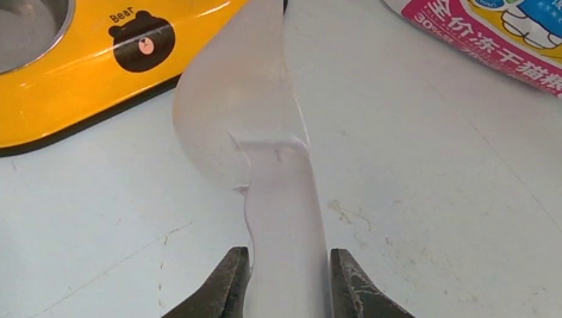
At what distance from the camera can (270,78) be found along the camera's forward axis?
0.544 feet

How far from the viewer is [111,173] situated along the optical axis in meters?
0.402

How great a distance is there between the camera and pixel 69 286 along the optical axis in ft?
1.175

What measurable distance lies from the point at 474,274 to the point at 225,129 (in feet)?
1.074

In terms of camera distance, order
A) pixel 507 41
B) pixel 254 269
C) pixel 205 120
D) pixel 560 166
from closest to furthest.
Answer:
1. pixel 254 269
2. pixel 205 120
3. pixel 507 41
4. pixel 560 166

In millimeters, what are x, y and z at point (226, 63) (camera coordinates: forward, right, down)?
(172, -18, -31)

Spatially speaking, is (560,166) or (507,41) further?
(560,166)

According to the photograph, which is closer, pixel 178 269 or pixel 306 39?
pixel 178 269

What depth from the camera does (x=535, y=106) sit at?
513 millimetres

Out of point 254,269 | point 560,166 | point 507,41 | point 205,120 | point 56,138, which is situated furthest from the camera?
point 560,166

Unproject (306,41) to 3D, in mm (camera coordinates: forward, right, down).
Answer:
(496, 25, -111)

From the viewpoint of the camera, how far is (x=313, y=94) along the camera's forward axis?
0.469m

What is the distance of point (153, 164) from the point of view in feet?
1.348

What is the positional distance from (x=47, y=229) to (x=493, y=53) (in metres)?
0.412

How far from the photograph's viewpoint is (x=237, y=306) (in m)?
0.102

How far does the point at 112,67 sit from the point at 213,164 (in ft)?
0.919

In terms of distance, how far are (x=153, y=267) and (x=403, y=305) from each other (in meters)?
0.194

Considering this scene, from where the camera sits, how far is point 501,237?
0.436 meters

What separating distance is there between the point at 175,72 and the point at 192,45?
2.6 centimetres

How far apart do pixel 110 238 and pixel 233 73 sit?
251 millimetres

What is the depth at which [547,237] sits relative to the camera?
44.5 centimetres

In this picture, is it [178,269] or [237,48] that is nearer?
[237,48]

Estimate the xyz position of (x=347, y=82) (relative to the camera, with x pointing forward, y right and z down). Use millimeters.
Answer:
(483, 62, -71)
